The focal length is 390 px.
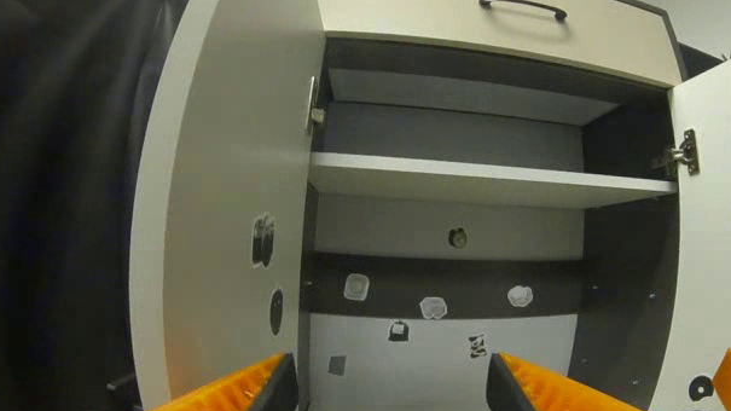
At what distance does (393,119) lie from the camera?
0.700 meters

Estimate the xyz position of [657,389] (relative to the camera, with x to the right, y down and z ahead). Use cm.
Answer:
(37.7, 28.6, 34.6)

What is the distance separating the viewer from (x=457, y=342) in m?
0.653

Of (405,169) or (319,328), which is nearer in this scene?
(405,169)

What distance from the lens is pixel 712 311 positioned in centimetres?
28.2

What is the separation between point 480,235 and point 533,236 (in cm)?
10.2

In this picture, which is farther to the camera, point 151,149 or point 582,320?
point 582,320

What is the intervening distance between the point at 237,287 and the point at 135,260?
3.41 inches

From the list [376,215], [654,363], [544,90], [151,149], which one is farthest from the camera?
[376,215]

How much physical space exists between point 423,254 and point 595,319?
1.126 ft

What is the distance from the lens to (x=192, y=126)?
5.46 inches

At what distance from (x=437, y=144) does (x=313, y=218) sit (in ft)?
0.898

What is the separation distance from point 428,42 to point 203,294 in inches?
16.21

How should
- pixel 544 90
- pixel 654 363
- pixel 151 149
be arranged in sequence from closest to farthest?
pixel 151 149 → pixel 654 363 → pixel 544 90

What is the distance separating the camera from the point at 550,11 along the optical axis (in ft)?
1.368

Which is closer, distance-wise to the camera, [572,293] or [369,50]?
[369,50]

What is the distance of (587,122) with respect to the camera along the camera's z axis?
2.127 ft

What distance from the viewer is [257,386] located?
130mm

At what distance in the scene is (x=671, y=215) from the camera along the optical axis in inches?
15.80

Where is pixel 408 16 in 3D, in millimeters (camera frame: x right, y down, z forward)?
(50, -263, 420)

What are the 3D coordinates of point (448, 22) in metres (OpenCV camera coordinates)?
(0.100, -0.256, 0.419)

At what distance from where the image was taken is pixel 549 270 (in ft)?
2.122

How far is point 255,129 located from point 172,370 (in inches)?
6.25
